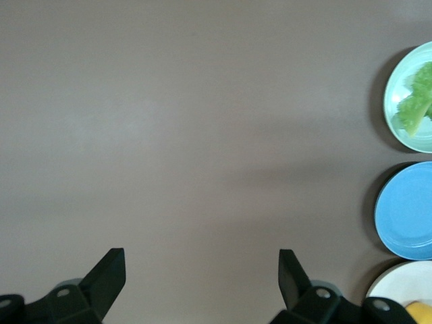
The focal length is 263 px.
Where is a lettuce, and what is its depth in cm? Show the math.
Position in the image: (416, 108)
Endpoints: (413, 75), (413, 135)
Size in pixels = 135 - 75 = 60 px
True size ≈ 11.2 cm
Depth = focal length · true size / size in pixels = 263 · 11.2 / 60 = 49.1 cm
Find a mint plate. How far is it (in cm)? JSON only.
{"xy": [395, 128], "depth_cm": 47.5}
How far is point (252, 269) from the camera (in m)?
0.53
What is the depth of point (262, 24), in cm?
46.1
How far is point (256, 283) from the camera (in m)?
0.54
